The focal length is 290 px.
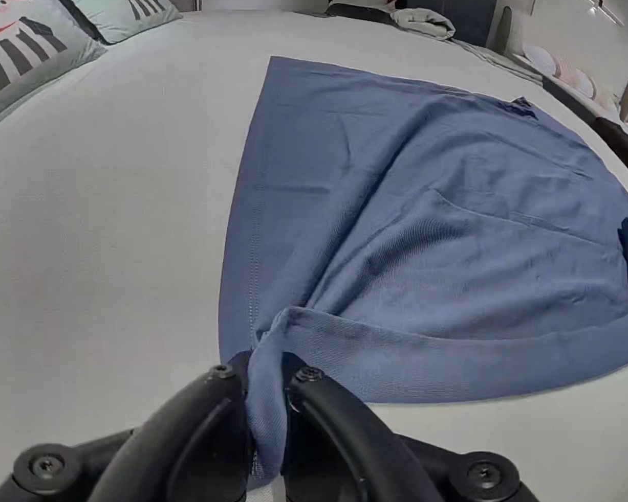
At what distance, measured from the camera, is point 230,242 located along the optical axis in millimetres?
170

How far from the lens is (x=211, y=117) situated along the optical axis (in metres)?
0.258

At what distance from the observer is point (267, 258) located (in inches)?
6.50

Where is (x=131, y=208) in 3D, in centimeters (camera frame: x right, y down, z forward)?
(-12.8, -2.9, 17.5)

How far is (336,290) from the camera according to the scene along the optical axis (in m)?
0.154

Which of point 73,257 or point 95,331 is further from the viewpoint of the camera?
point 73,257

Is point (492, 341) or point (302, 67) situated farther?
point (302, 67)

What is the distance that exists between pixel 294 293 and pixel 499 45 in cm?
326.6

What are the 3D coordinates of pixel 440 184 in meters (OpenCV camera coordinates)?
(0.104, -0.052, 0.219)

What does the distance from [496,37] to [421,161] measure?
3152 millimetres

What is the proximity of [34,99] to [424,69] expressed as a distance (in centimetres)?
73.1

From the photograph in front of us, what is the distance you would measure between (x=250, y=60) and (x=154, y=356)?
0.441 metres

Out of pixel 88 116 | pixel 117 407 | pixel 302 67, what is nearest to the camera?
pixel 117 407

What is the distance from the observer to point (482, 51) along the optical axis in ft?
2.780

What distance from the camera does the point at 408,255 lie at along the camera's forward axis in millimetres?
175

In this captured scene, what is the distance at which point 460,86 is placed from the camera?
17.58 inches

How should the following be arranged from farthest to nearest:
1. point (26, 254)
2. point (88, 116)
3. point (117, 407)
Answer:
point (88, 116) > point (26, 254) > point (117, 407)

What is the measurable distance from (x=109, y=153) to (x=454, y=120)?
1.259ft

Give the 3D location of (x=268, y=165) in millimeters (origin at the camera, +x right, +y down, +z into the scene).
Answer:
(-34, -66, 217)

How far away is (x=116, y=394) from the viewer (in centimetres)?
10.7

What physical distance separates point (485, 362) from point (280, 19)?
100.2 cm

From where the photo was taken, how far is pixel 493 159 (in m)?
0.267

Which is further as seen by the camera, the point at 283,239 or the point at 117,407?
the point at 283,239
